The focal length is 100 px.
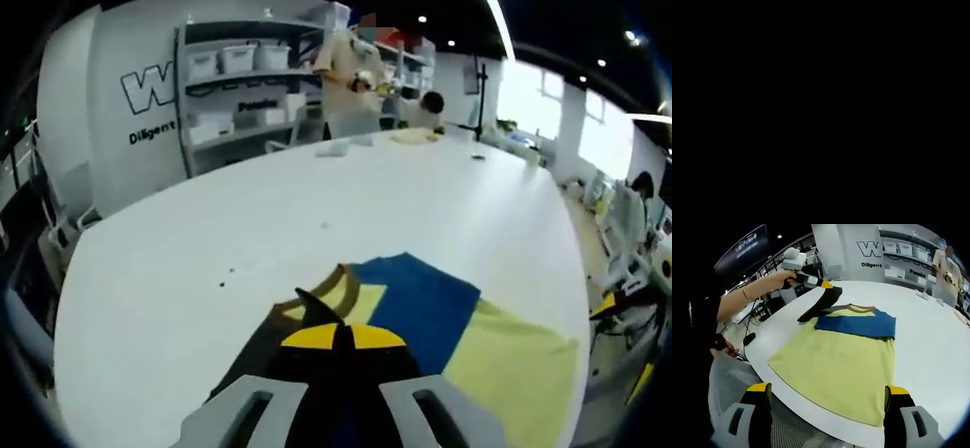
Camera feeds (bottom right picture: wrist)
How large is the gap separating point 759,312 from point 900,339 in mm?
4470

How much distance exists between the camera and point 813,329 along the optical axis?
381 millimetres

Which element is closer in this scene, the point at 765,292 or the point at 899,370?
the point at 899,370

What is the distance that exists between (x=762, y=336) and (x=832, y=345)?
1.272ft

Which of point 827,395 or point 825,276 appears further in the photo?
point 825,276

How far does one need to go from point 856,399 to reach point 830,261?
2.724 m

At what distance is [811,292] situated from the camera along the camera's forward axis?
33.96 inches

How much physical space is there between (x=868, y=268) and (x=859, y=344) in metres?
2.616

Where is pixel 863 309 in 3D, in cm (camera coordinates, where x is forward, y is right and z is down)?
(41.3, 19.2, -12.4)

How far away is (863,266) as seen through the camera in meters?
1.904

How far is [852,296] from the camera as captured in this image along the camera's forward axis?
1.860ft

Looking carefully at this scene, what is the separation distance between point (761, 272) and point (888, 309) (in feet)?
21.667

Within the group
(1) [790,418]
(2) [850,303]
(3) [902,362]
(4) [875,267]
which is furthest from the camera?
(4) [875,267]

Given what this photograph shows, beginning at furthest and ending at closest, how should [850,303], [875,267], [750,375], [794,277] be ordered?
[875,267]
[850,303]
[750,375]
[794,277]

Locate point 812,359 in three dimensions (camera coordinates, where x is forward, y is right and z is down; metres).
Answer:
(0.272, -0.025, 0.065)

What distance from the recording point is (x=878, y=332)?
27.6 centimetres

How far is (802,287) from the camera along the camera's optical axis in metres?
2.176

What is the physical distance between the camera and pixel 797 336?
37.4 centimetres

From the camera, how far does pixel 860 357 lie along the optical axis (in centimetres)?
23.7

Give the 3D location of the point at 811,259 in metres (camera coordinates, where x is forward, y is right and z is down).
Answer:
(2.810, -0.375, -2.785)

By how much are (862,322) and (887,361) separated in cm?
17.5

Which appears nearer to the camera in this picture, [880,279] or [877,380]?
[877,380]

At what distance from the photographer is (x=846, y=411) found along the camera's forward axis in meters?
0.148
